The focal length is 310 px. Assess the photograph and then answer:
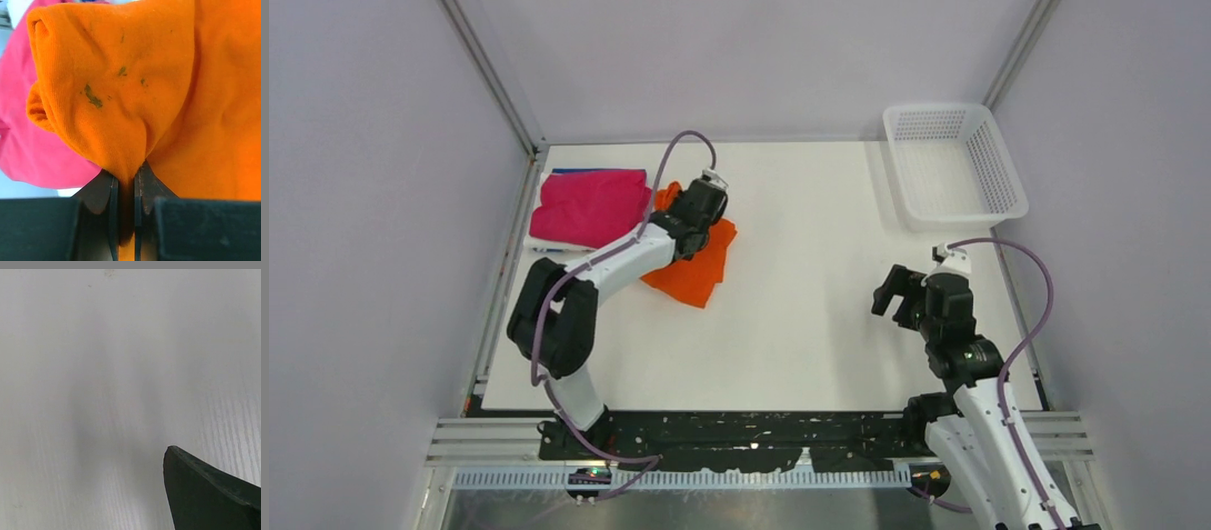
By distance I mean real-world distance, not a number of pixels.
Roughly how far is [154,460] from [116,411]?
49 mm

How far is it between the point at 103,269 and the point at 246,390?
153mm

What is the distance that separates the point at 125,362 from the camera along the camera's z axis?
0.261 metres

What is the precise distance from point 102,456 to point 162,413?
59 millimetres

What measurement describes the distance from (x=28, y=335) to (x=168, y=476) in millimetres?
194

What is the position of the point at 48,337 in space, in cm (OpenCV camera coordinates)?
(-7.3, -5.5, 27.1)

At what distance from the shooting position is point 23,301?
0.911ft

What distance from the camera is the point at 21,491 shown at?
258 millimetres

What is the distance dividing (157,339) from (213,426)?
82mm

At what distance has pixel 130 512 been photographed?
0.247m

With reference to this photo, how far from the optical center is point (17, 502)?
0.257m

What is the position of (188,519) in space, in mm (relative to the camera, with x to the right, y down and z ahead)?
(20, 43, 114)

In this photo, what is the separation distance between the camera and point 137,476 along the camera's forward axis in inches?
9.84

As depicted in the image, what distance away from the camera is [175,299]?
0.263m

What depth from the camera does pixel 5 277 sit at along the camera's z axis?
0.282 metres

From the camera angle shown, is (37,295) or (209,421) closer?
(209,421)

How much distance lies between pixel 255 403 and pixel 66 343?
15.7 centimetres

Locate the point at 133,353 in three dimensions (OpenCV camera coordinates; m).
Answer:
(0.002, -0.038, 0.262)

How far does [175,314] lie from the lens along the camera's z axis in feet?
0.859

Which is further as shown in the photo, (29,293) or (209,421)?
(29,293)
